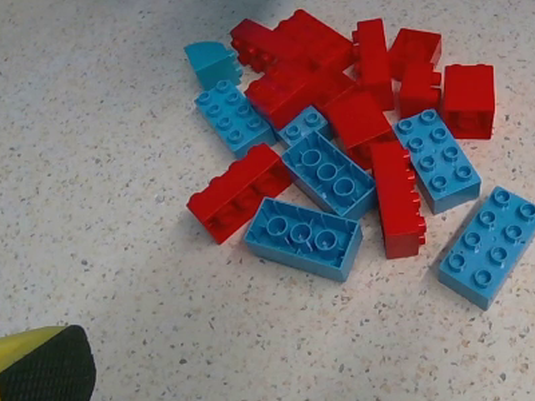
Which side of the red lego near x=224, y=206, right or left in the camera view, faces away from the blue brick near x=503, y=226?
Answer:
left
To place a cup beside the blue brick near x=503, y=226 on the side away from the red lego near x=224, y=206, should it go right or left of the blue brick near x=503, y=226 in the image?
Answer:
right
